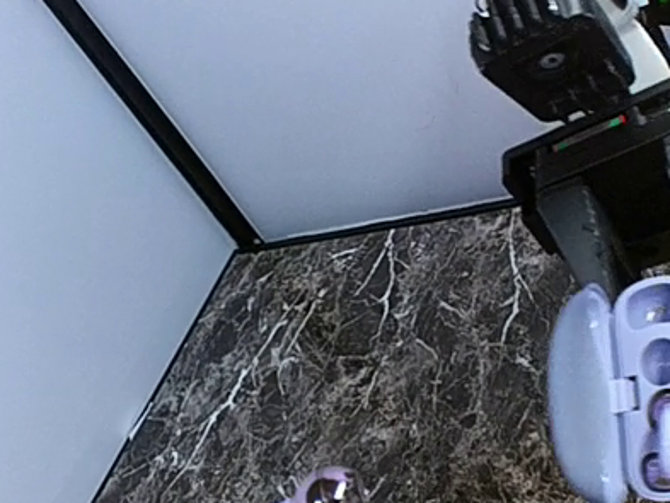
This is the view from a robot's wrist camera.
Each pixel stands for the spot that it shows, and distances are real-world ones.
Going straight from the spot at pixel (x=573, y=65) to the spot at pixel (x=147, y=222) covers 81.5 cm.
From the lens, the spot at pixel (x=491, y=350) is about 57.5 cm away.
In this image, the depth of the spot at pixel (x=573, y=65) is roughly 14.8 cm.
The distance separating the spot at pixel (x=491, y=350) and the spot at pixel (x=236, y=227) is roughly 57.5 cm.
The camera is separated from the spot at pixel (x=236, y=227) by 102.1 cm.
